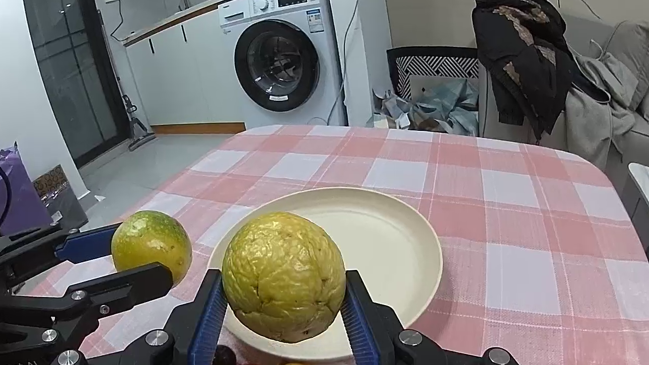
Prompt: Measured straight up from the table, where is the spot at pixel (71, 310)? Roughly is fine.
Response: About 123 mm.

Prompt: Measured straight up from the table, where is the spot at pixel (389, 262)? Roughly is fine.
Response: About 0 mm.

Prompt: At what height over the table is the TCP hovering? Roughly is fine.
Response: About 99 mm.

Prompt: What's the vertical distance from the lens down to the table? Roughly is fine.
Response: About 198 mm.

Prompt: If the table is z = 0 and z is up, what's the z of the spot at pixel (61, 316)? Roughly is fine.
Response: About 123 mm.

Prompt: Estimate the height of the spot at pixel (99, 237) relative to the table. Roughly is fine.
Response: About 111 mm.

